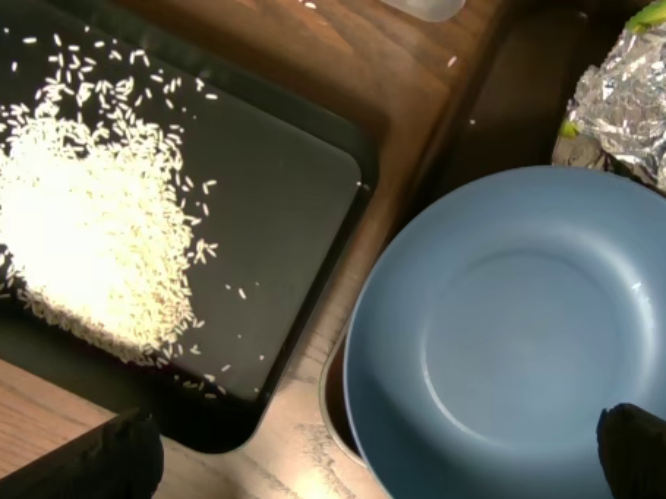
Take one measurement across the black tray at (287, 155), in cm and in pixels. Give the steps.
Real size ≈ 19.8 cm
Edge pixels: (15, 363), (168, 36)
Size in the image = √((168 - 15)² + (363 - 36)²) = 361 px
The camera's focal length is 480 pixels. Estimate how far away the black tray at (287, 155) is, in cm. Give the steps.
Distance = focal length · real size / size in the image = 480 · 19.8 / 361 = 26.3 cm
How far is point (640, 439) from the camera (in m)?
0.083
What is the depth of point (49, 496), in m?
0.065
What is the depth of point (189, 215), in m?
0.273
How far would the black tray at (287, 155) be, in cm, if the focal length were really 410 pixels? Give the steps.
Distance = focal length · real size / size in the image = 410 · 19.8 / 361 = 22.5 cm
